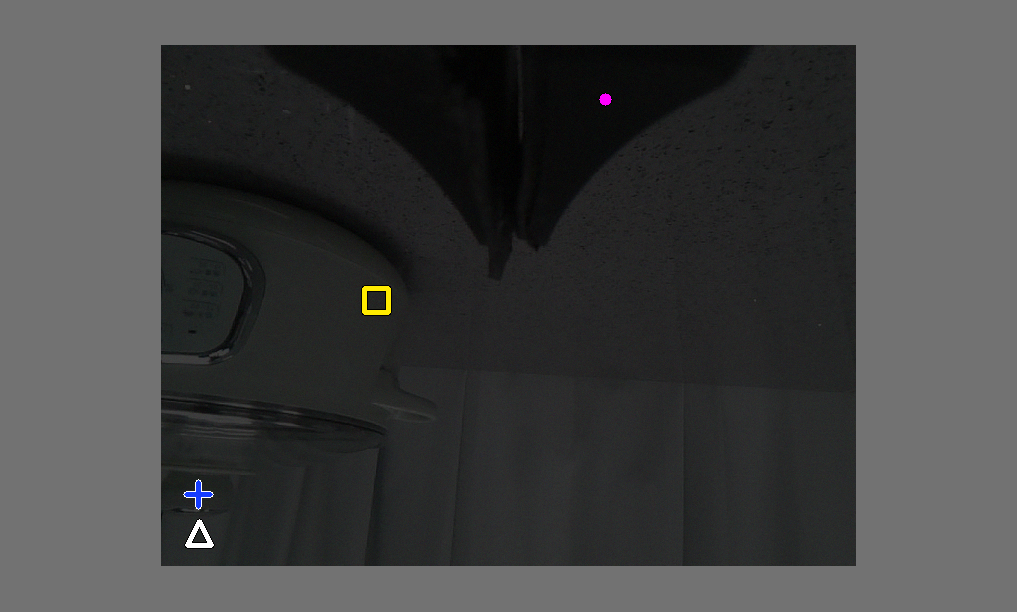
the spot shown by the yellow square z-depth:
13.9 in
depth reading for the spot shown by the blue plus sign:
13.7 in
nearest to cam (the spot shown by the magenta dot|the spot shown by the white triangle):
the spot shown by the magenta dot
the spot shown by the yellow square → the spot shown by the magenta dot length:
12.1 in
